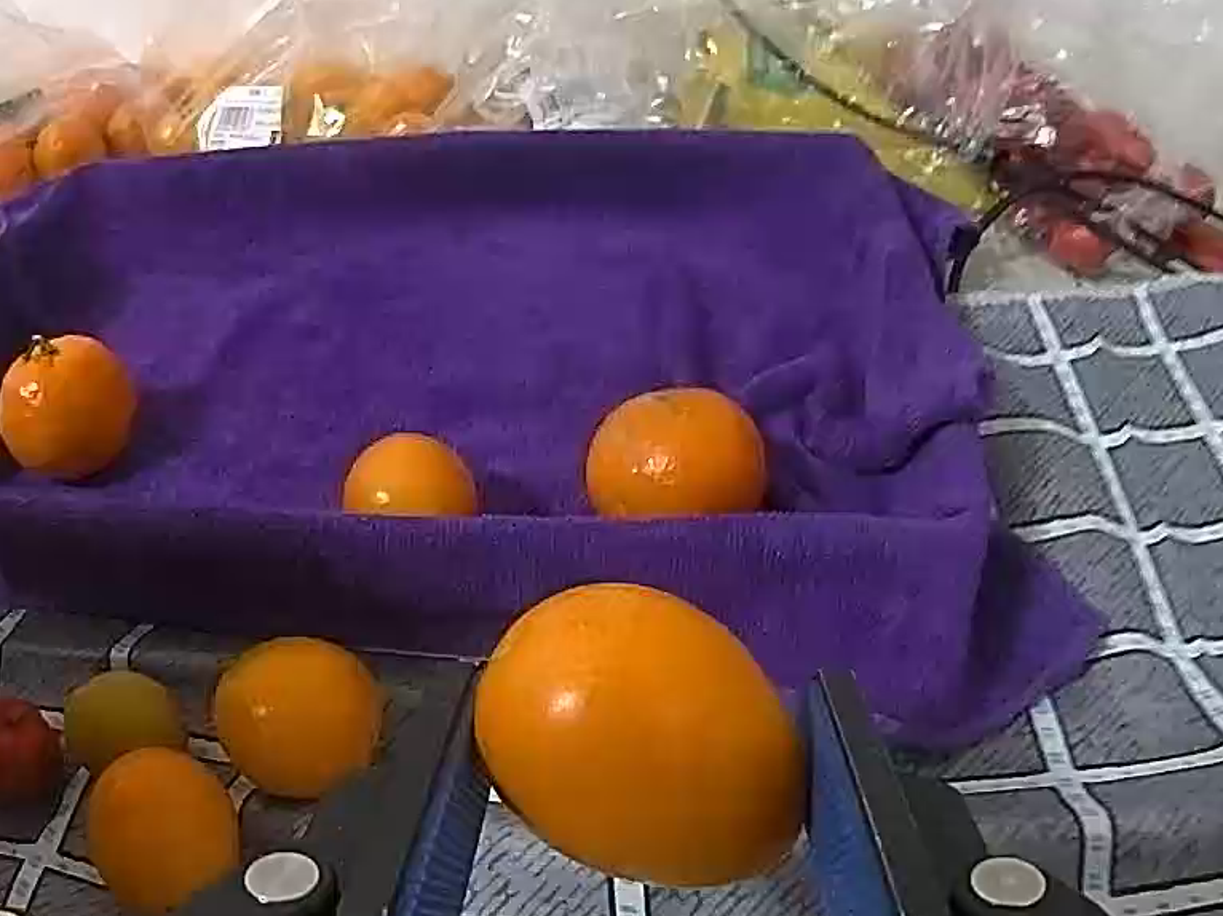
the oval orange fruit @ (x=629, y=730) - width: 4cm
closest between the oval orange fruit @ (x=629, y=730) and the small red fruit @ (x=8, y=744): the oval orange fruit
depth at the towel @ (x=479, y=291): 33cm
